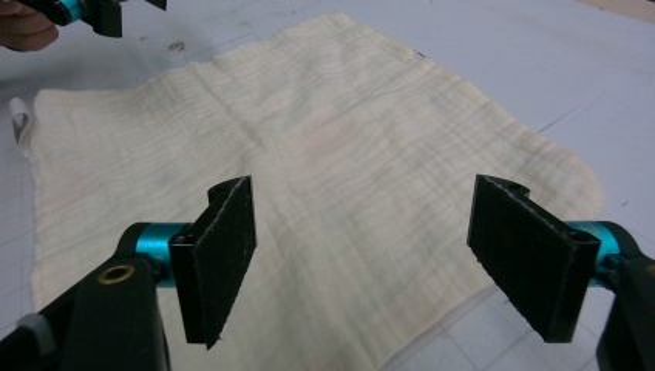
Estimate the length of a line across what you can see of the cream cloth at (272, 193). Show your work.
True size: about 33.9 cm
Endpoints: (36, 196), (599, 189)
Apparent size = sqrt((599 - 36)^2 + (196 - 189)^2) = 563 px
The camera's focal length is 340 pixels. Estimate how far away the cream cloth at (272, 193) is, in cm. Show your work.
Distance = focal length * true size / apparent size = 340 * 33.9 / 563 = 20.5 cm
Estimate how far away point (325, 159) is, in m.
0.213
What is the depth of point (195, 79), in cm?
29.2
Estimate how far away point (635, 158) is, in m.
0.188
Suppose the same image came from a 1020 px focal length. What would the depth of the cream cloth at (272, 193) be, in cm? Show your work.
Distance = focal length * true size / apparent size = 1020 * 33.9 / 563 = 61.4 cm
